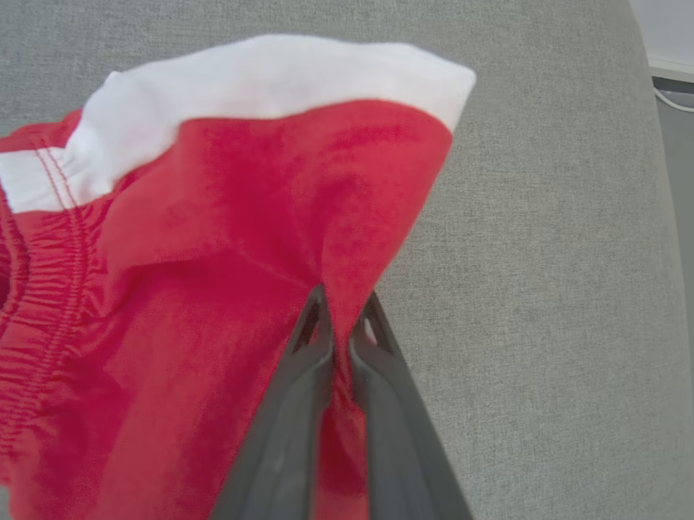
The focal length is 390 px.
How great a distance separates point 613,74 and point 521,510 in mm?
275

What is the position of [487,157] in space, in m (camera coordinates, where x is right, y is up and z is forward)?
(0.079, 0.057, 0.215)

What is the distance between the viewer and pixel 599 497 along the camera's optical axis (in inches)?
8.17

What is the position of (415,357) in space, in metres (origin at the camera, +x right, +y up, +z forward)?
(0.034, -0.048, 0.192)

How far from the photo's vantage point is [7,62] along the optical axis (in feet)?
0.540

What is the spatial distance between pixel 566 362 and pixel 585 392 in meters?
0.020

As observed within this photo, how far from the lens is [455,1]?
0.226 m

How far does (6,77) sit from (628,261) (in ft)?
1.107

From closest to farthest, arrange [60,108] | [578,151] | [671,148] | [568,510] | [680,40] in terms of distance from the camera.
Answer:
[60,108] < [568,510] < [578,151] < [680,40] < [671,148]

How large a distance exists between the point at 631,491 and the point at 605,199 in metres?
0.170

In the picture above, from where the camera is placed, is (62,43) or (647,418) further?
(647,418)

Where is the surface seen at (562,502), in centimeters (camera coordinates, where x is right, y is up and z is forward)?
(11.5, -12.9, 20.3)

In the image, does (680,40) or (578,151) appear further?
(680,40)

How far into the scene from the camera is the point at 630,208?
23.8 cm

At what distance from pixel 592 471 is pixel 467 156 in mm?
186

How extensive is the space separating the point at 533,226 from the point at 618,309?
74mm

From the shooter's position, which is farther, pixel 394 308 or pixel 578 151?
pixel 578 151

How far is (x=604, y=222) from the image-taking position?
0.758ft

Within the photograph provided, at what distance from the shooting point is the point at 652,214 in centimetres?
24.1

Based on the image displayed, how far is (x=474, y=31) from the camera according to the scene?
226 millimetres

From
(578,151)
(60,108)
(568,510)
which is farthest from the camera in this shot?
(578,151)

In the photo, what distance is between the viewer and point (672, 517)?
21.6 cm

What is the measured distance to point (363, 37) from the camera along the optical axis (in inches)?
8.13
